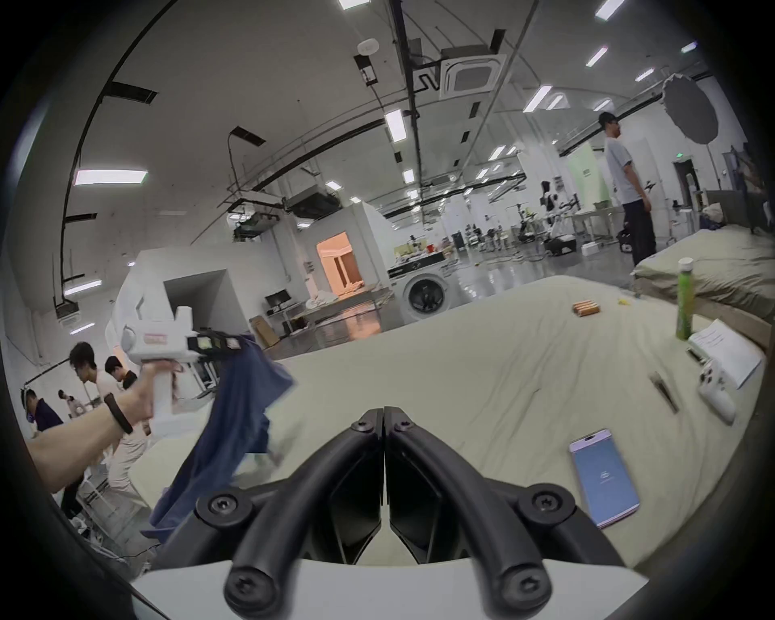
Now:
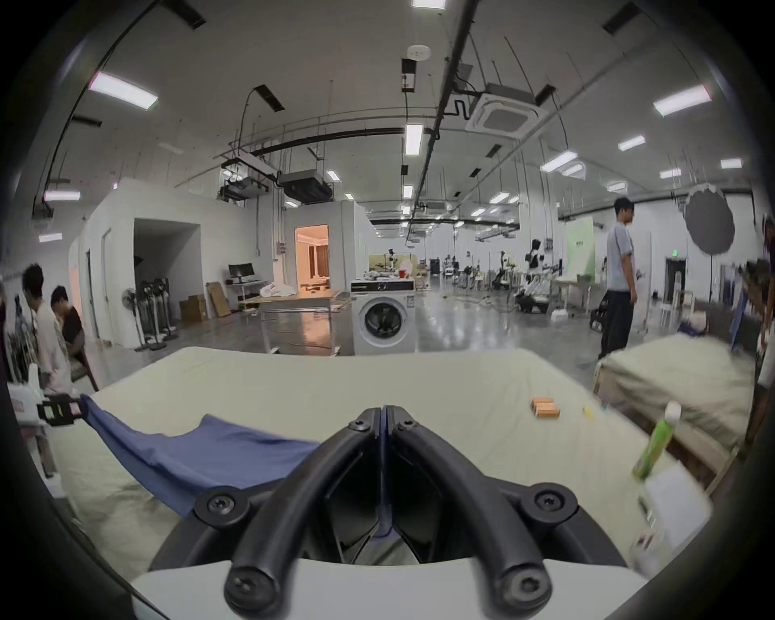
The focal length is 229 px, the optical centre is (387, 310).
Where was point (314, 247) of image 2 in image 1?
[338, 258]
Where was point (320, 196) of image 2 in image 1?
[329, 208]
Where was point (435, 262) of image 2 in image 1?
[457, 236]
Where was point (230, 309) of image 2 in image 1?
[278, 336]
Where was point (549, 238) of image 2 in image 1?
[556, 176]
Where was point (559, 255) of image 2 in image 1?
[572, 190]
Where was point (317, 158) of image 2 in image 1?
[313, 174]
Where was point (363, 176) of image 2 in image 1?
[361, 176]
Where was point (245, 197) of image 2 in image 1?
[259, 231]
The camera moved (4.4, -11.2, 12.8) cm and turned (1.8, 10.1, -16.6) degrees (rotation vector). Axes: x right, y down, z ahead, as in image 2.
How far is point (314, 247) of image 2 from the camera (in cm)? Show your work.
In image 1: (338, 258)
Lens distortion: small
Corrected for the turn = (338, 258) rotated by (-1.8, -10.1, 16.6) degrees = (312, 245)
Parallax in x = 312 - 314 = -2 px, too small to triangulate
Depth by eye ≈ 705.0 cm
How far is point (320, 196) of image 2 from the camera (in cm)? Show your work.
In image 1: (329, 208)
Lens distortion: too large to triangulate
Depth by eye ≈ 615.4 cm
